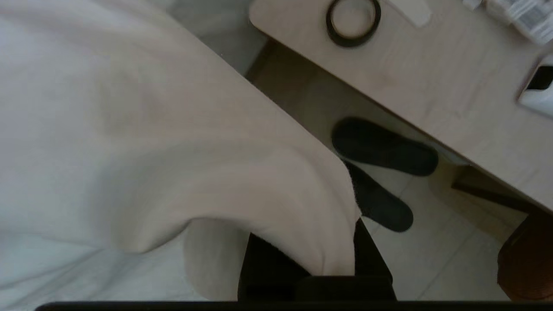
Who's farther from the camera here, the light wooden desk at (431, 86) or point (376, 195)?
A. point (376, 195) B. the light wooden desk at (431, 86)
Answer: A. point (376, 195)
